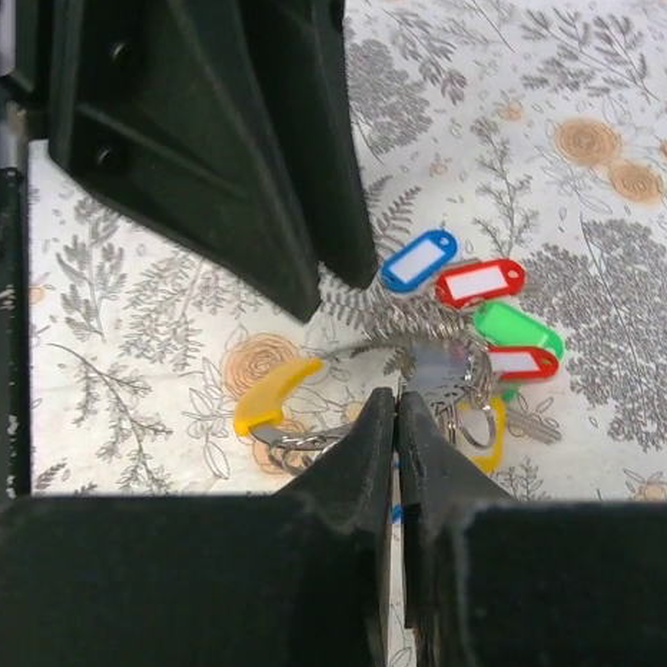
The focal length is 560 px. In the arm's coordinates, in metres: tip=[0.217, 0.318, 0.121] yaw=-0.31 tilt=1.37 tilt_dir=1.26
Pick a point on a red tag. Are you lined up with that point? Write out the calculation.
Red tag: at (475, 282)
Where the gripper would land, going straight down: (407, 499)
Gap right in the image ~ 0.038 m
Gap up in the image ~ 0.109 m
Image right, in the arm's axes = (cos(yaw), sin(yaw)) = (cos(-0.31), sin(-0.31)) = (0.952, -0.305)
Image up, in the arm's axes = (-sin(yaw), cos(yaw)) = (0.305, 0.952)
Move = gap right * image right + gap up * image up = 0.038 * (0.952, -0.305) + 0.109 * (0.305, 0.952) = (0.069, 0.092) m
Goal = tip + move = (0.217, 0.318) + (0.069, 0.092) = (0.286, 0.410) m
Distance to move = sqrt(0.069**2 + 0.092**2) = 0.115 m
Lined up (within 0.02 m)? 0.115 >= 0.02, so no
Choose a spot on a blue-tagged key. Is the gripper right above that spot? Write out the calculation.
Blue-tagged key: at (421, 258)
Where the gripper would land, going straight down: (407, 499)
Gap right in the image ~ 0.009 m
Gap up in the image ~ 0.125 m
Image right, in the arm's axes = (cos(yaw), sin(yaw)) = (cos(-0.31), sin(-0.31)) = (0.952, -0.305)
Image up, in the arm's axes = (-sin(yaw), cos(yaw)) = (0.305, 0.952)
Move = gap right * image right + gap up * image up = 0.009 * (0.952, -0.305) + 0.125 * (0.305, 0.952) = (0.047, 0.116) m
Goal = tip + move = (0.217, 0.318) + (0.047, 0.116) = (0.264, 0.434) m
Distance to move = sqrt(0.047**2 + 0.116**2) = 0.125 m
Lined up (within 0.02 m)? 0.125 >= 0.02, so no
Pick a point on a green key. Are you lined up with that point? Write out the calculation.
Green key: at (501, 322)
Where the gripper would land, going straight down: (407, 499)
Gap right in the image ~ 0.049 m
Gap up in the image ~ 0.086 m
Image right, in the arm's axes = (cos(yaw), sin(yaw)) = (cos(-0.31), sin(-0.31)) = (0.952, -0.305)
Image up, in the arm's axes = (-sin(yaw), cos(yaw)) = (0.305, 0.952)
Move = gap right * image right + gap up * image up = 0.049 * (0.952, -0.305) + 0.086 * (0.305, 0.952) = (0.073, 0.067) m
Goal = tip + move = (0.217, 0.318) + (0.073, 0.067) = (0.290, 0.385) m
Distance to move = sqrt(0.073**2 + 0.067**2) = 0.099 m
Lined up (within 0.02 m)? 0.099 >= 0.02, so no
